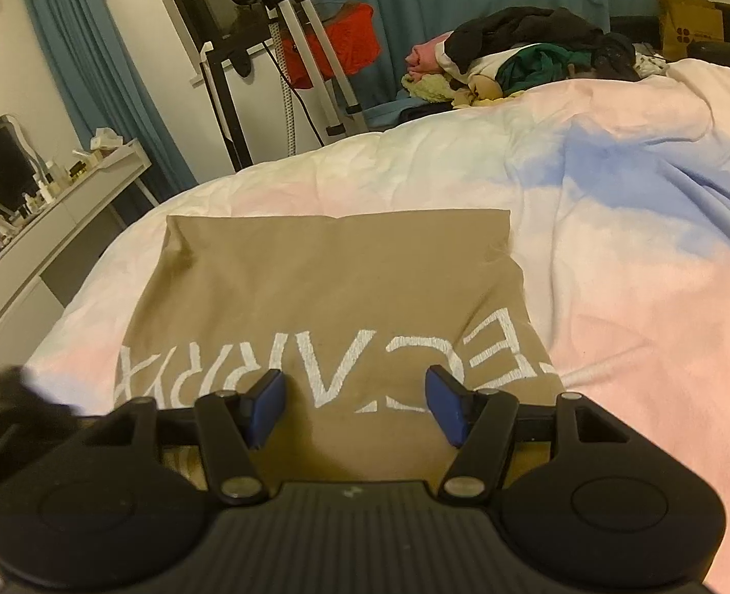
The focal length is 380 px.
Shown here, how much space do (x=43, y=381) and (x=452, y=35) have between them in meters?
1.20

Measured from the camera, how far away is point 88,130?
140.2cm

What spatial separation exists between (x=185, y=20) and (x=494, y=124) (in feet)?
5.52

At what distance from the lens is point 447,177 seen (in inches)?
13.66

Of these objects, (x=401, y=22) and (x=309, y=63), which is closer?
(x=309, y=63)

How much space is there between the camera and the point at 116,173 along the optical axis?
127.8 cm

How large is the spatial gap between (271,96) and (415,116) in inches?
28.84

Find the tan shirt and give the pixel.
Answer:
(327, 297)

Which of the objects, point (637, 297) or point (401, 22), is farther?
point (401, 22)

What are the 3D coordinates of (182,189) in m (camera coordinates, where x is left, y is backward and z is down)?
(0.885, -1.646, -0.522)

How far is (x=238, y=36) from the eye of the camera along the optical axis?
1269 mm

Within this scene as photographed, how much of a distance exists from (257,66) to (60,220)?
99.3cm

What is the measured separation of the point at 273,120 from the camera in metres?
1.49

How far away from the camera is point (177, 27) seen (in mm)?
1221

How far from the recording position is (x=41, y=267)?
0.89 metres

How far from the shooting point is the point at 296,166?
49.1 cm

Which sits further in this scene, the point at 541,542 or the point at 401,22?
the point at 401,22

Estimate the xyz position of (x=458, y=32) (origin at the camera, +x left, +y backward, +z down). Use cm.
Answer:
(-27.2, -86.8, -74.9)
